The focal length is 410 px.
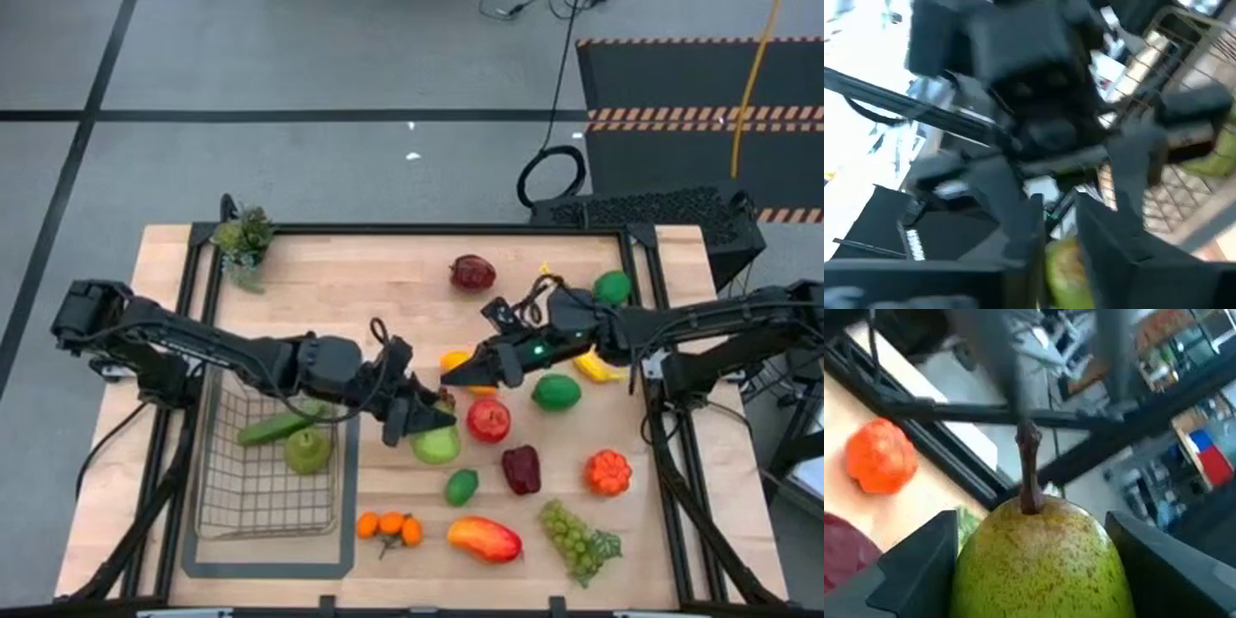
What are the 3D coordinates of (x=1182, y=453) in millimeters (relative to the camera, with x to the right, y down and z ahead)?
(1559, -110, 4364)

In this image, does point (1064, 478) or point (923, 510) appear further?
point (1064, 478)

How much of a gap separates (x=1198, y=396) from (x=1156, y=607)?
47.8cm

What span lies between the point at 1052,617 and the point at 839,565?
0.255 meters

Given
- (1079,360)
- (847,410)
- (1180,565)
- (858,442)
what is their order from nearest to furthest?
(1180,565)
(858,442)
(847,410)
(1079,360)

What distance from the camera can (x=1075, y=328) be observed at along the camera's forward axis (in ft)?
11.873

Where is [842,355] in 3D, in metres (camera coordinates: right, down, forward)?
(-0.232, -0.134, 0.480)

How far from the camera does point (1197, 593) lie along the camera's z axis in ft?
0.220

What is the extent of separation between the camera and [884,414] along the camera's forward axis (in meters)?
0.506

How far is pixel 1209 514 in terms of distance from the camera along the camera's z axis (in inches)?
28.08

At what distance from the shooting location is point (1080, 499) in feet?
11.981

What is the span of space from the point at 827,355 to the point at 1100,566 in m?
0.479

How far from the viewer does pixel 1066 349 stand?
11.947 feet

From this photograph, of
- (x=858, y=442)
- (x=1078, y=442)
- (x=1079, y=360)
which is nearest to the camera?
(x=858, y=442)

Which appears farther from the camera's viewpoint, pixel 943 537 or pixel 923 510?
pixel 923 510

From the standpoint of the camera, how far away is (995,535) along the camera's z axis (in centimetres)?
8.8

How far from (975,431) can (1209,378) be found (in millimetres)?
376

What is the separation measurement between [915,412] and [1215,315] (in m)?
4.821

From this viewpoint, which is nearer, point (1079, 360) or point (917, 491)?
point (917, 491)

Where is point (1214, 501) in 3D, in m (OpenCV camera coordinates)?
(0.308, 0.065, 0.718)

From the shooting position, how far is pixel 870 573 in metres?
0.068

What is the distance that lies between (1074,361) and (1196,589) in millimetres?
3811

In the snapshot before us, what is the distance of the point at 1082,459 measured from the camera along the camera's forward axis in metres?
0.568
